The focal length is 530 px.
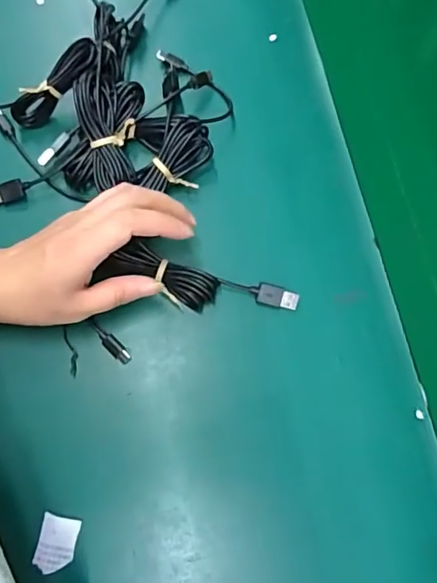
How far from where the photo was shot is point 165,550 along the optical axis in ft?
1.142

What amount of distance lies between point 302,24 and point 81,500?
0.411 m

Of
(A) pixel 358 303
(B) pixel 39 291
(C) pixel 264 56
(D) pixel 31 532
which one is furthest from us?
(C) pixel 264 56

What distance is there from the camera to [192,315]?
38.8 cm

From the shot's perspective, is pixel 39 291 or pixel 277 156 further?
pixel 277 156

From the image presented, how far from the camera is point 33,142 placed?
1.372 ft

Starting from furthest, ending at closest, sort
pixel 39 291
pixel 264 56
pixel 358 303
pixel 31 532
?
pixel 264 56
pixel 358 303
pixel 31 532
pixel 39 291

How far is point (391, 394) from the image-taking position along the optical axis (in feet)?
1.258

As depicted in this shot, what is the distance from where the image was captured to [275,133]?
424 millimetres

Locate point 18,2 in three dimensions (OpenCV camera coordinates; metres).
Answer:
(-0.174, -0.252, 0.443)

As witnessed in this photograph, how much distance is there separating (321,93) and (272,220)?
107mm

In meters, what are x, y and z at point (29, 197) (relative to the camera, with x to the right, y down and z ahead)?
(-0.146, -0.073, 0.400)

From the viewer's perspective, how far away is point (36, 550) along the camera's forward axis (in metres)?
0.342

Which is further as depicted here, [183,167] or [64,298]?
[183,167]

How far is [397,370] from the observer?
1.266 feet

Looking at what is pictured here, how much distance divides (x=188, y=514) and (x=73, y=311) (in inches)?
6.16

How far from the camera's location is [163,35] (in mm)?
457

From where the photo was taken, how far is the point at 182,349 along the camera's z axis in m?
0.385

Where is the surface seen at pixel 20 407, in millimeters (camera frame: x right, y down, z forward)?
(-142, 83, 373)

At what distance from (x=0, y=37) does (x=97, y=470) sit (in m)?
0.364

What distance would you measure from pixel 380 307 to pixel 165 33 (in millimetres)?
298

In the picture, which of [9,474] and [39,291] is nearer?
[39,291]

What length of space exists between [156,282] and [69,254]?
64 millimetres
